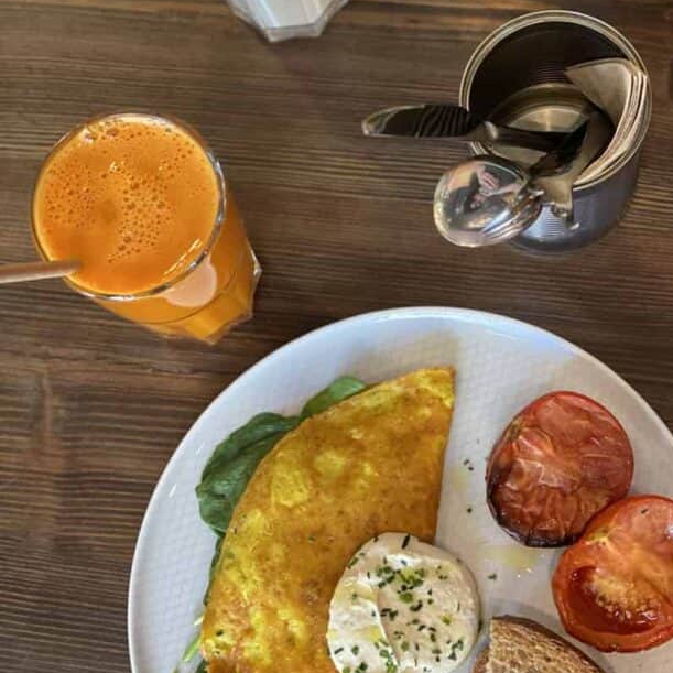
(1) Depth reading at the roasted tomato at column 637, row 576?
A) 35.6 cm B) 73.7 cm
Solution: B
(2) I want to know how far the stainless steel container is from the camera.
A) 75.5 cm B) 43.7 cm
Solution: A
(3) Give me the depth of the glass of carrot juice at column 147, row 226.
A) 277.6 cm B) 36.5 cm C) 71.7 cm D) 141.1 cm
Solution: C
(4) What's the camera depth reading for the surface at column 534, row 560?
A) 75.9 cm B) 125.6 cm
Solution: A
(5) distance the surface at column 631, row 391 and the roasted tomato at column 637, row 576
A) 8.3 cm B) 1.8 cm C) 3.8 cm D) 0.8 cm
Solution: A
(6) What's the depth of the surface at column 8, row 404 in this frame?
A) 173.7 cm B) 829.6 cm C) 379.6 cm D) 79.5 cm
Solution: D
